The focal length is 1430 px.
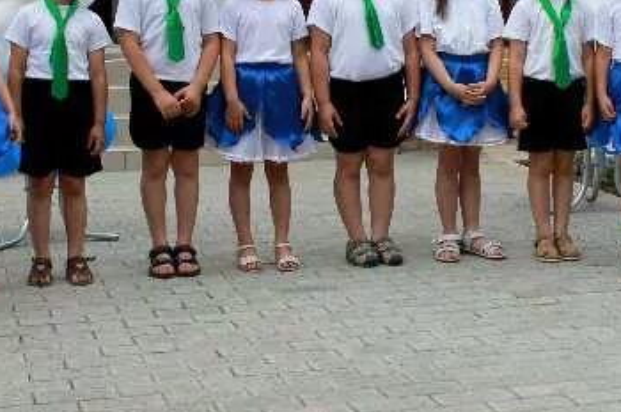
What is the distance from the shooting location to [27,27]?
6072 mm

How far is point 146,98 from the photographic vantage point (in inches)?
247

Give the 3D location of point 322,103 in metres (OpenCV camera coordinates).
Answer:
(0.05, -0.46, 6.43)

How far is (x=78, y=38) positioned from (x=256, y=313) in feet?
4.82

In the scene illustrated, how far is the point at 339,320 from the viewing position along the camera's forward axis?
541cm

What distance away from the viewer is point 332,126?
253 inches

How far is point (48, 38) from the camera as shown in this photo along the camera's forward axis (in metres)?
6.06

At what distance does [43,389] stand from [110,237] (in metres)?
2.68

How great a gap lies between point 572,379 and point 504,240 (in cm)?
260

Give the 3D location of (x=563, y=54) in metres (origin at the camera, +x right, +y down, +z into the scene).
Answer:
(1.16, -0.69, 6.48)

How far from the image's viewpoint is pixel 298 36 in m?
6.44

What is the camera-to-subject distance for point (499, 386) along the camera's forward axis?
4.45 m

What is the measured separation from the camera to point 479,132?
649 centimetres

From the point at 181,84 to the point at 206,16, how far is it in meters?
0.32

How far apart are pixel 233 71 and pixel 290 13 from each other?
38 centimetres

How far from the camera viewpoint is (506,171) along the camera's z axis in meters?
9.50

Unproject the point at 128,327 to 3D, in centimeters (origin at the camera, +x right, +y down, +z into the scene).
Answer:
(-68, 45, 538)

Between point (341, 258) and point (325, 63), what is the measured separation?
0.93m
